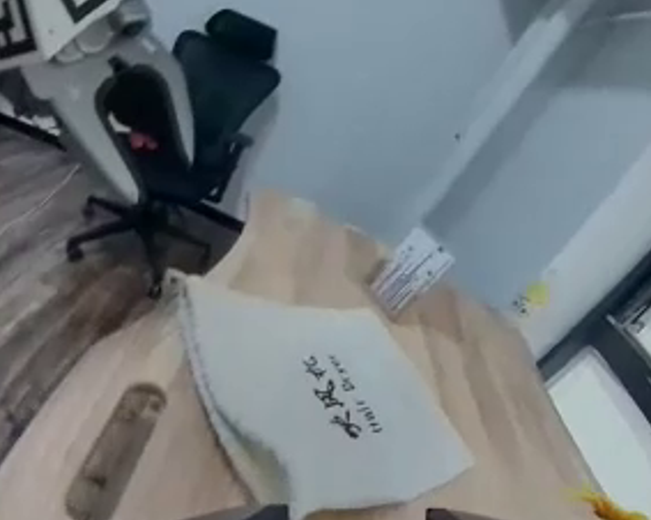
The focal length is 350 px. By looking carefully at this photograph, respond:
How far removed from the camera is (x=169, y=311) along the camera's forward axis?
1.065 ft

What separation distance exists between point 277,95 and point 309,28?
0.353 metres

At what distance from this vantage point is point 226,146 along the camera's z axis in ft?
5.189

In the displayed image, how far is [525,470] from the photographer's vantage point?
1.211ft

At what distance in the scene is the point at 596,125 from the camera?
93.6 cm

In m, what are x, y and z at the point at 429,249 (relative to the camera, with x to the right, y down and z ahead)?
(0.162, -0.019, 0.538)

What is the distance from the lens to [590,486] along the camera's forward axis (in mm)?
406

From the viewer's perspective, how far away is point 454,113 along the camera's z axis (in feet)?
5.541

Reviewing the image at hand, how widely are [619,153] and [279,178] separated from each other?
1527mm

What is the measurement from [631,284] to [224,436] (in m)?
1.125

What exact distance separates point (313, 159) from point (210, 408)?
172.5 centimetres

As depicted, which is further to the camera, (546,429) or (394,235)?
(394,235)

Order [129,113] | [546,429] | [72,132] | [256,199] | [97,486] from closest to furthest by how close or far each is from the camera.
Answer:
[97,486], [72,132], [129,113], [546,429], [256,199]

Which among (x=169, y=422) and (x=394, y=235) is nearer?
(x=169, y=422)

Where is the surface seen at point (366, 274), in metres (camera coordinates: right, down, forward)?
(0.075, 0.026, 0.634)

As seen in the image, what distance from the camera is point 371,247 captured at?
0.784 m

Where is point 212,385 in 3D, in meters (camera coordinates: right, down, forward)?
(-0.091, 0.096, 0.256)

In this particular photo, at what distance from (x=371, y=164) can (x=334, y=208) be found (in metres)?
0.306

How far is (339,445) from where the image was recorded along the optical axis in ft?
0.898

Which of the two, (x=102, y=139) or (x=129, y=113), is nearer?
(x=102, y=139)

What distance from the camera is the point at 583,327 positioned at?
0.891 metres

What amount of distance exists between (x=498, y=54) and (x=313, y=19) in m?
0.894

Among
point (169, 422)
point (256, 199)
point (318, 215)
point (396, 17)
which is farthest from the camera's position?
point (396, 17)
